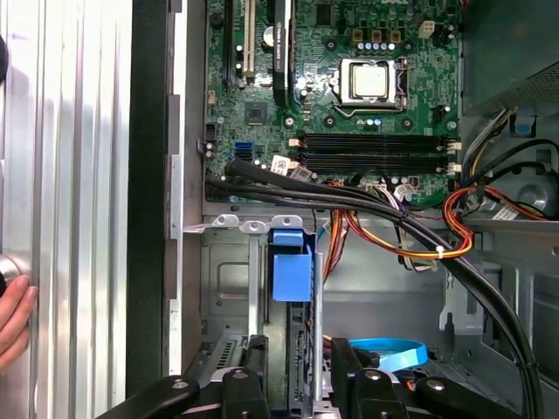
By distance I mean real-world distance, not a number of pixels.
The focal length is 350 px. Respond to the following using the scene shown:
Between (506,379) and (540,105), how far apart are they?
238 mm

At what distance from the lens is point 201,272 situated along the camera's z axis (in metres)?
0.342

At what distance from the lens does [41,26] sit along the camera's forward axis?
1.149 ft

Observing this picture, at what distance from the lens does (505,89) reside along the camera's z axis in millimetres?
277

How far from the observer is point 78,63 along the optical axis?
0.350 m

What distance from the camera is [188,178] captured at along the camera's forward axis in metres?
0.278

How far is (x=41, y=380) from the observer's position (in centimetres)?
34.9

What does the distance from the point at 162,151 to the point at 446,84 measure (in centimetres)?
28.9

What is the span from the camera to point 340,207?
0.872 ft

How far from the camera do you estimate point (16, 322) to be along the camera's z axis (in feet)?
1.059

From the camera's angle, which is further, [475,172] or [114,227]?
[114,227]

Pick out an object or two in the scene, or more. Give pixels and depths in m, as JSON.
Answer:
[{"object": "metal drive cage", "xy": [254, 284], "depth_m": 0.195}, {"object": "motherboard", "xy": [349, 105], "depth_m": 0.327}, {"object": "disk", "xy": [290, 273], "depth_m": 0.191}]

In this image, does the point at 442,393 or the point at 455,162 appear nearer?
the point at 442,393

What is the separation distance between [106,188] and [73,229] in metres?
0.053

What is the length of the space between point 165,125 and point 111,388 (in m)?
0.307

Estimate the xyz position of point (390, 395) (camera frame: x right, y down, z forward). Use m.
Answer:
(0.030, 0.049, 0.093)

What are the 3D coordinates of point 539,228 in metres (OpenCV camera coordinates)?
(0.171, 0.010, 0.225)

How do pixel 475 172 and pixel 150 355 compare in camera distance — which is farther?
pixel 475 172
